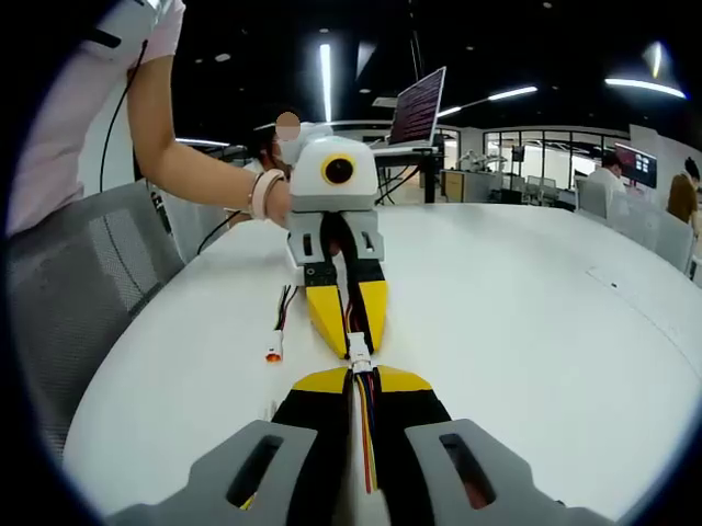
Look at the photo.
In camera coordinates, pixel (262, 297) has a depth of 0.211 metres.
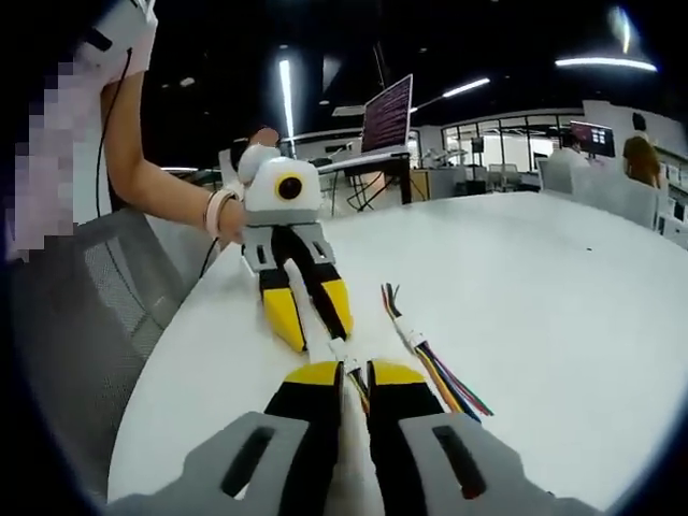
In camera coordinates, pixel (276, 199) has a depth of 0.199 metres.
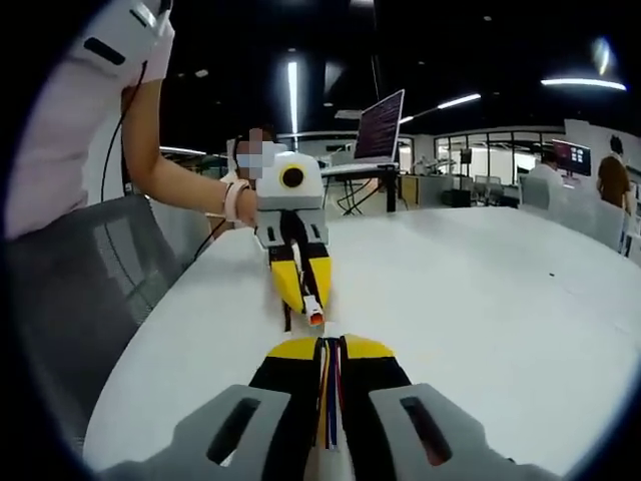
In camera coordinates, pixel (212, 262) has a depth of 0.356 metres.
